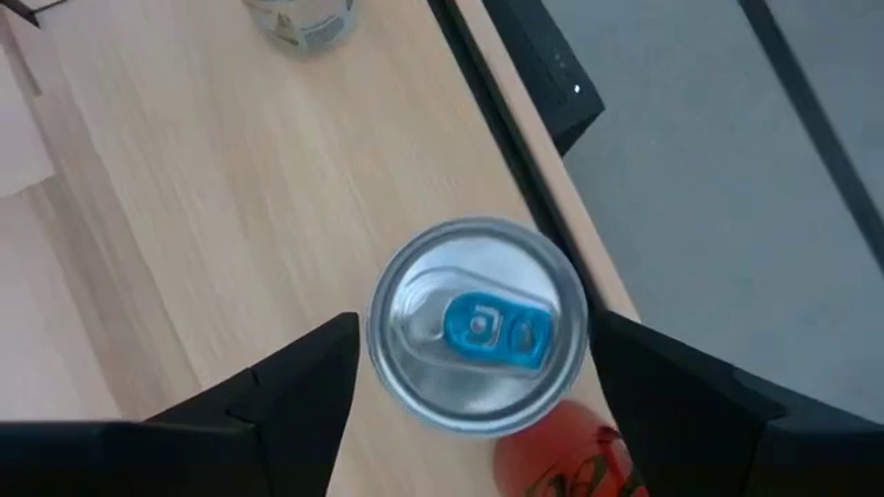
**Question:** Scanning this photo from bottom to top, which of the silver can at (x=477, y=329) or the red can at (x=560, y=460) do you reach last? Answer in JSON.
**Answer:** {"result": "the silver can"}

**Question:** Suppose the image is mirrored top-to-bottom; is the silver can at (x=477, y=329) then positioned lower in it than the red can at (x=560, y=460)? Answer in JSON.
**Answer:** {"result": "yes"}

